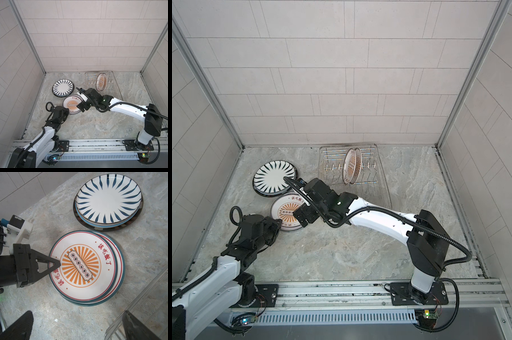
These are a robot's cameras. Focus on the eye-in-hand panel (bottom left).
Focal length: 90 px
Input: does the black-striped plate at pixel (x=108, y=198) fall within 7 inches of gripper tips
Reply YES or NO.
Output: NO
